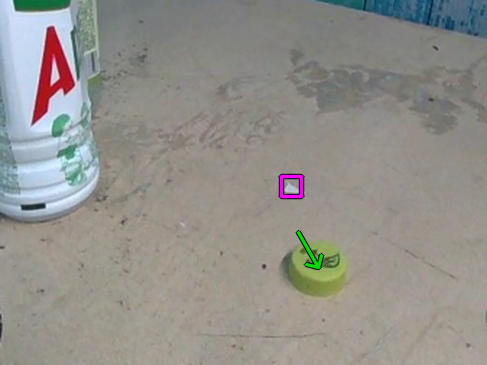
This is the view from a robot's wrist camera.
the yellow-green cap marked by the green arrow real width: 0.031 m.
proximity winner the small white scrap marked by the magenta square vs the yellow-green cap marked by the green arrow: The yellow-green cap.
